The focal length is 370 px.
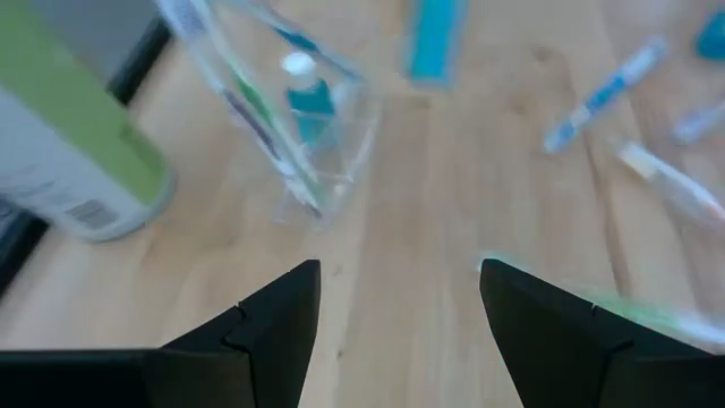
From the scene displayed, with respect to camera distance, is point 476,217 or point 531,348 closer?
point 531,348

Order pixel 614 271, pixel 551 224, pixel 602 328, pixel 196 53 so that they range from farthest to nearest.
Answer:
pixel 551 224 > pixel 614 271 > pixel 196 53 > pixel 602 328

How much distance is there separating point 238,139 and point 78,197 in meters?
0.146

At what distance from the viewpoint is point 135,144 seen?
0.301 meters

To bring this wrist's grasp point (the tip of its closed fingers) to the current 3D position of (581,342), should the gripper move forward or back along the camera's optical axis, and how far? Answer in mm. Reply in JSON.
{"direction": "back", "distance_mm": 46}

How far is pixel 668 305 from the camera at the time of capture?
24.1 cm

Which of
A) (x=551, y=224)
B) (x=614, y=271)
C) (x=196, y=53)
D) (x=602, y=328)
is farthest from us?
(x=551, y=224)

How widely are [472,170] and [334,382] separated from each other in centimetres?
20.2

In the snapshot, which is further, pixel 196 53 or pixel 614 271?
pixel 614 271

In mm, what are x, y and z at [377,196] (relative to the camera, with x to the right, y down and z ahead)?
(11, -10, 317)

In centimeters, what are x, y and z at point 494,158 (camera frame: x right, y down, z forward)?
(11.4, -4.4, 32.3)

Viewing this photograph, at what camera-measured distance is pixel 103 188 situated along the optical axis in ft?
0.931

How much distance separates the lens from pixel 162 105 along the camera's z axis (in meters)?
0.418

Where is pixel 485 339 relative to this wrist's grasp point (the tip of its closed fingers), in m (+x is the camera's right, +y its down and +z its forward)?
(0.071, 0.069, 0.136)

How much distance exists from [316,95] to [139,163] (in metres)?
0.161

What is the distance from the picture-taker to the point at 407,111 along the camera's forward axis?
36.6 centimetres

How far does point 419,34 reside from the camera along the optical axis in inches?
7.95

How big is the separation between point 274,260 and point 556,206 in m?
0.230

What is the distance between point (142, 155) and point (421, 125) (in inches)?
9.87

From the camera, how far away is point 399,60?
1.340ft

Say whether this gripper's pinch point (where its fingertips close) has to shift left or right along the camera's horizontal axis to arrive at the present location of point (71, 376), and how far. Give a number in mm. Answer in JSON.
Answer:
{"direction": "left", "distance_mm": 39}

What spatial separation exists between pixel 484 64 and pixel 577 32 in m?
0.112

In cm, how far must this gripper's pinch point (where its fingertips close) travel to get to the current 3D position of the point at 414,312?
16.3

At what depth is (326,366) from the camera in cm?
24.9

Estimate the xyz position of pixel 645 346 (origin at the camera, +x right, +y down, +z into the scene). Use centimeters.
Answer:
(4.5, 2.2, 5.8)

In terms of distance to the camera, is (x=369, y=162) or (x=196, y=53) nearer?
(x=196, y=53)

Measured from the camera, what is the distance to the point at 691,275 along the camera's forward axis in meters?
0.250
